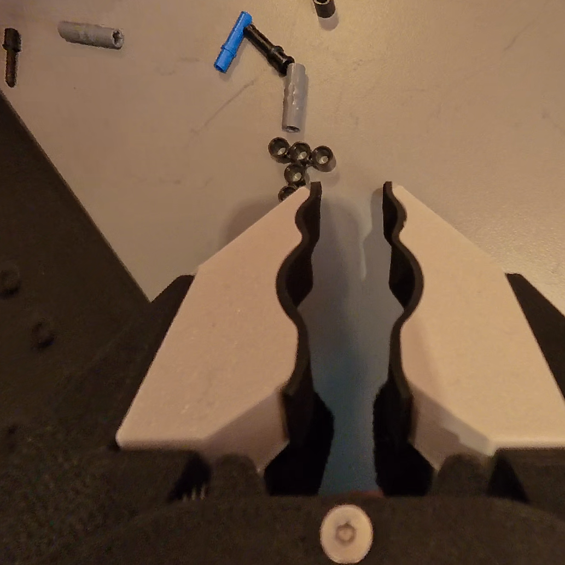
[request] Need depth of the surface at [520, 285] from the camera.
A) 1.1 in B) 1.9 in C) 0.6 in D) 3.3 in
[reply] D
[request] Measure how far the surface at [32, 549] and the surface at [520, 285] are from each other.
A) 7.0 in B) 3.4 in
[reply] B
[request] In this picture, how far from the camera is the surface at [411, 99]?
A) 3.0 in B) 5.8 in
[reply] B
